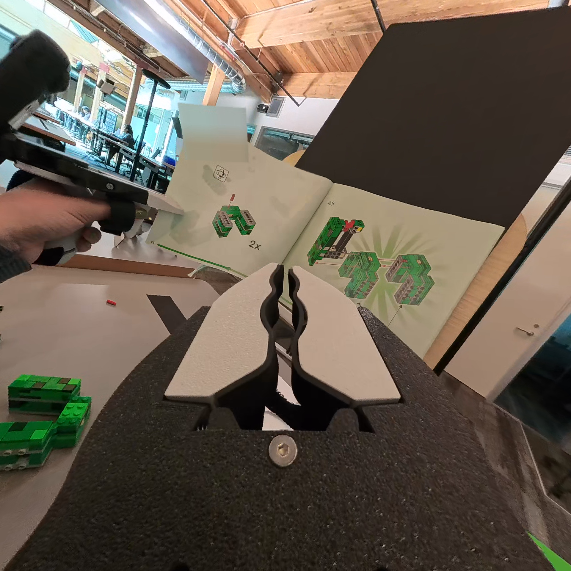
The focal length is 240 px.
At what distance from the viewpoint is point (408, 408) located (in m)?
0.06

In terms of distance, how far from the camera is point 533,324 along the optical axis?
257.6 centimetres

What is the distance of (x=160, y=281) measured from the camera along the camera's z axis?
0.58 m

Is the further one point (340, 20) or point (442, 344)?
point (340, 20)

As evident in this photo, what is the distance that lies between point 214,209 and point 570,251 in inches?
144.13

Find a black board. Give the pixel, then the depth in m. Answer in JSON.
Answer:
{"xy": [448, 123], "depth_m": 0.281}

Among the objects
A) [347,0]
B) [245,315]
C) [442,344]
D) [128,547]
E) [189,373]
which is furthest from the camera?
[347,0]

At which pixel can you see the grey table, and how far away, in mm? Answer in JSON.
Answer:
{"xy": [77, 324], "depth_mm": 352}

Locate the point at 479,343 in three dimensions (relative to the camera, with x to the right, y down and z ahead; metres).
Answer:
(2.312, 0.686, 2.854)

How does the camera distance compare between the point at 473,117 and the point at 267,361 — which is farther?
the point at 473,117

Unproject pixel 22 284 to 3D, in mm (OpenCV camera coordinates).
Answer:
(-415, -2, 378)

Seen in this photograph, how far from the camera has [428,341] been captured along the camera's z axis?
225mm

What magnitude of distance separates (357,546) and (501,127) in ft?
1.21

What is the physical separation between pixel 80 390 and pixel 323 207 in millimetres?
365

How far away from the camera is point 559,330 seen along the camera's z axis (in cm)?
260.8

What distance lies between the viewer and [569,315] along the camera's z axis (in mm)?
2563

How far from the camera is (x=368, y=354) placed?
7.6cm

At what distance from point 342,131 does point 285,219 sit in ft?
0.58

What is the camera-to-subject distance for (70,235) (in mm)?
239
